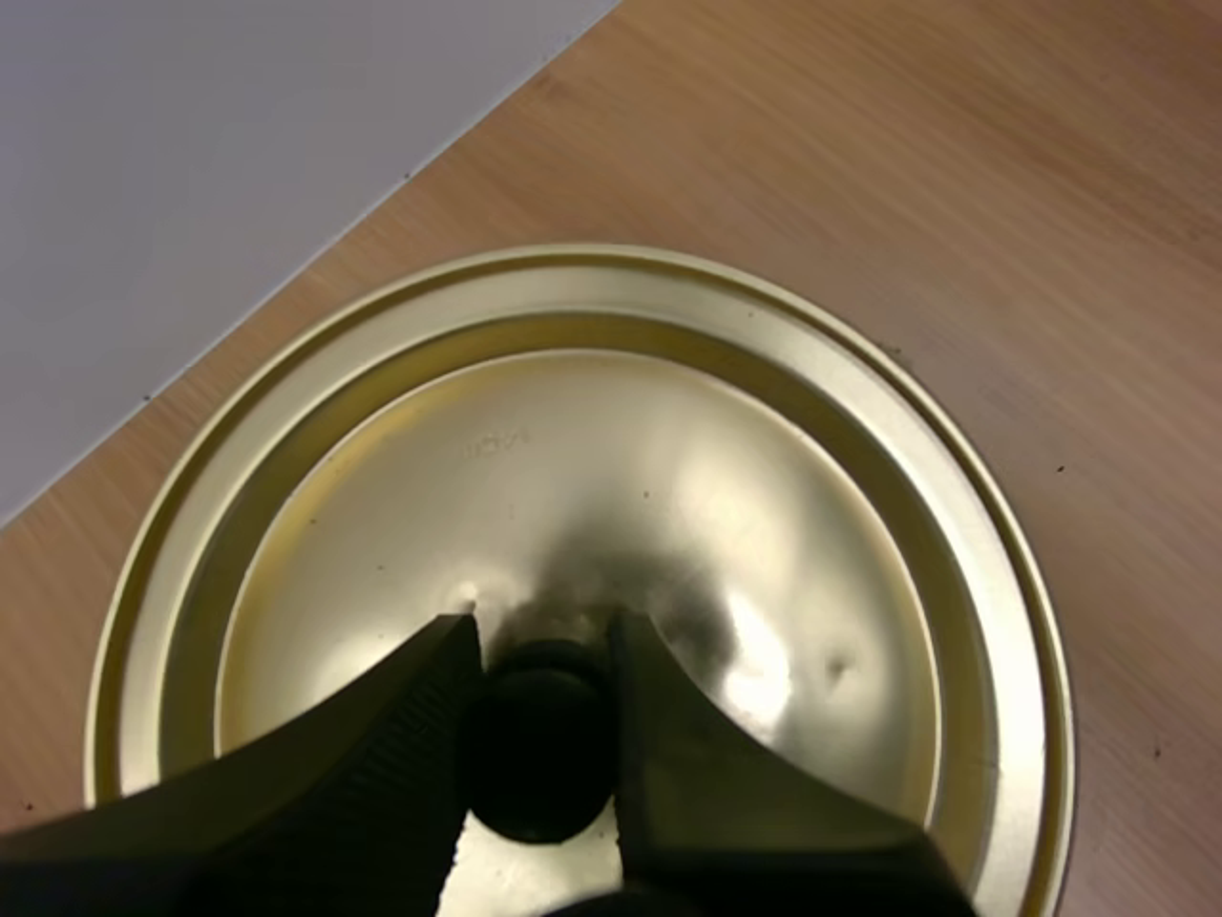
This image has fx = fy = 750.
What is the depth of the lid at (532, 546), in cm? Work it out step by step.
True size ≈ 16.3 cm
Opposite edges: (160, 499), (1050, 612)
Size in the image = sqrt((1050 - 160)^2 + (612 - 499)^2) = 897 px
Distance from the camera = focal length * true size / size in the image = 750 * 16.3 / 897 = 13.6 cm
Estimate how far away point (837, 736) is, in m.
0.137
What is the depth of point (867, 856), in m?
0.049
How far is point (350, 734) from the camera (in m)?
0.079
